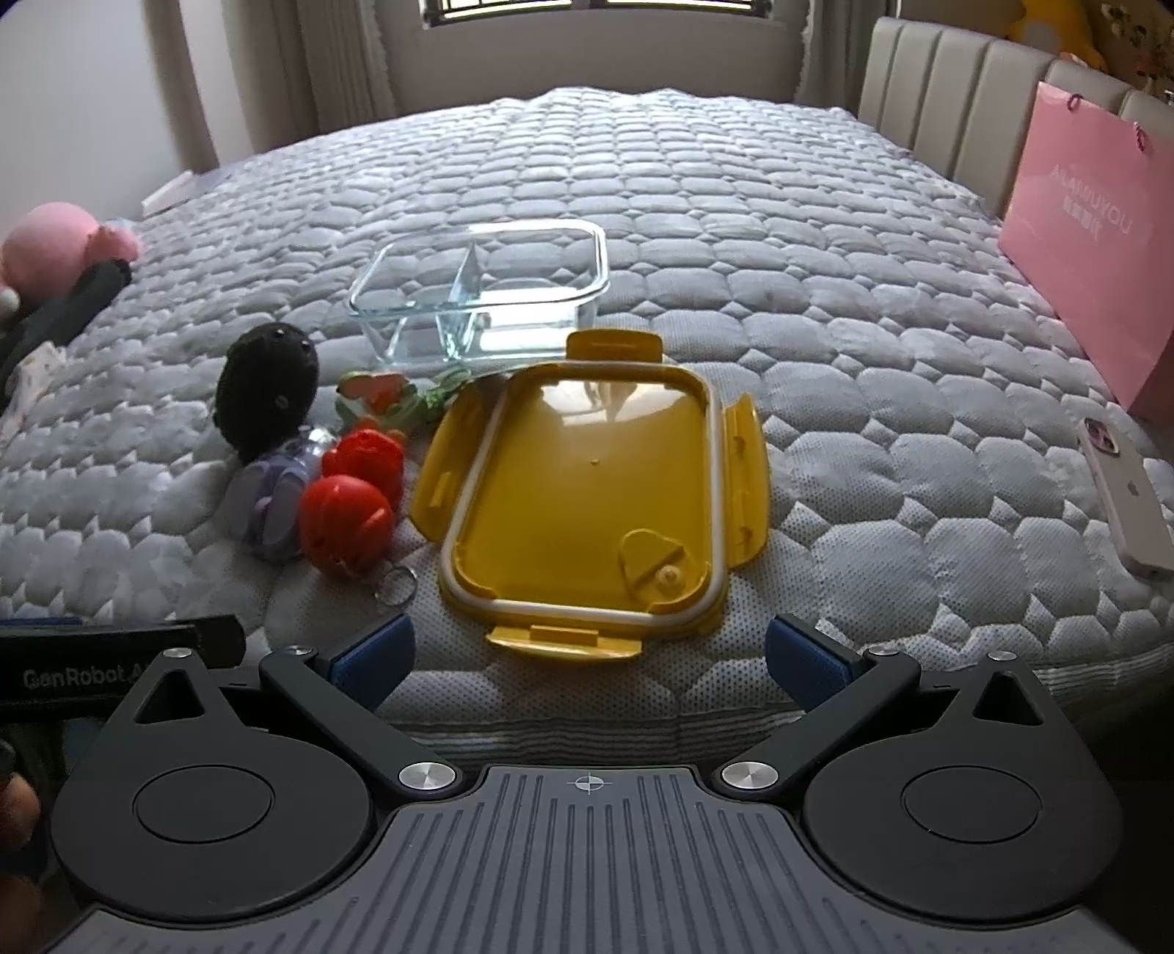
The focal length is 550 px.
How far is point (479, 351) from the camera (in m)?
0.389
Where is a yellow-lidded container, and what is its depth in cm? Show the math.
Position in the image: (593, 501)
Endpoints: (441, 547), (764, 442)
Apparent size = sqrt((764 - 441)^2 + (547 - 442)^2) = 340 px
Actual size: about 17.7 cm
Depth = focal length * actual size / apparent size = 550 * 17.7 / 340 = 28.6 cm
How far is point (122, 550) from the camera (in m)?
0.280
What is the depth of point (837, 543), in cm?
26.5
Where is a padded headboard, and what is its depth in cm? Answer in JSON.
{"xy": [952, 94], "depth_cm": 68.9}
